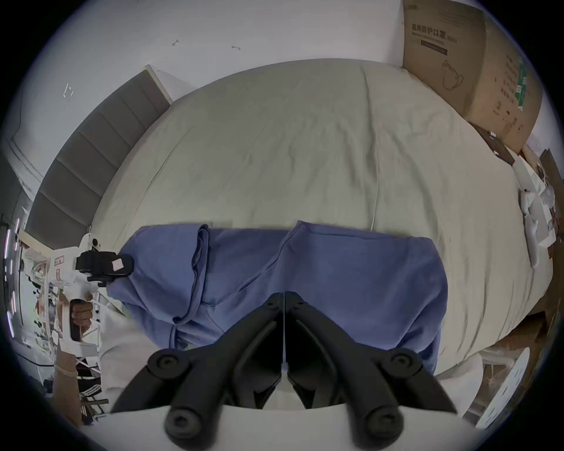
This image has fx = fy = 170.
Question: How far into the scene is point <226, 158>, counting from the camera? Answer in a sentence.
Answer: The depth of point <226, 158> is 29 cm.

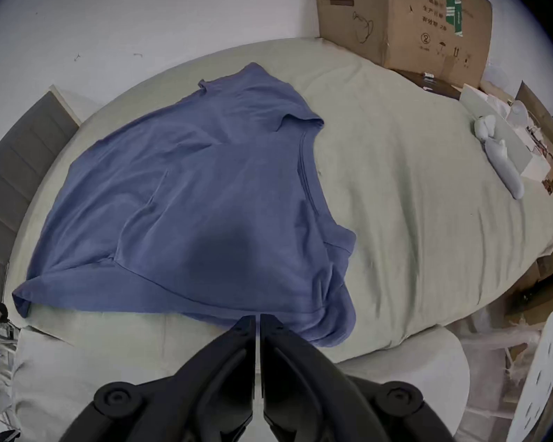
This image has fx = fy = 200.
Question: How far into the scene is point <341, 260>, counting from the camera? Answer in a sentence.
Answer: The depth of point <341, 260> is 16 cm.

